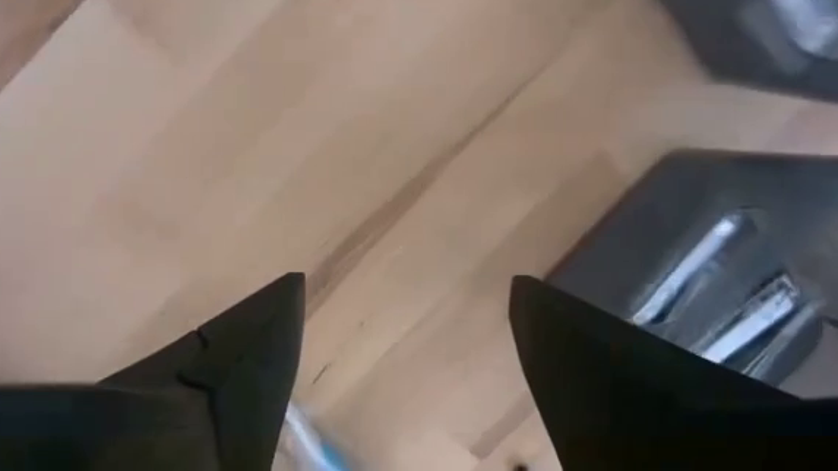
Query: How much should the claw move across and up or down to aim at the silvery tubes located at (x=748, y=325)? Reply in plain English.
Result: The horizontal and vertical correction to target the silvery tubes located at (x=748, y=325) is 19.4 centimeters to the right and 9.2 centimeters down.
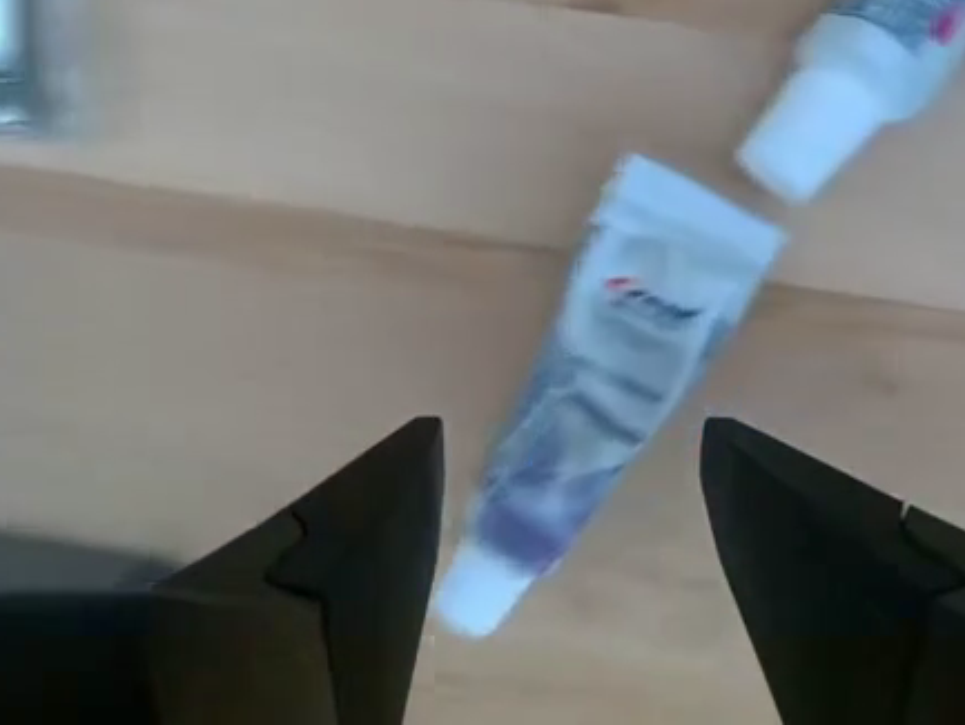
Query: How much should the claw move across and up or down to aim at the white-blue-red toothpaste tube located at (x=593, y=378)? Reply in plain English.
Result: The horizontal and vertical correction to target the white-blue-red toothpaste tube located at (x=593, y=378) is 0.5 centimeters to the right and 0.1 centimeters up.
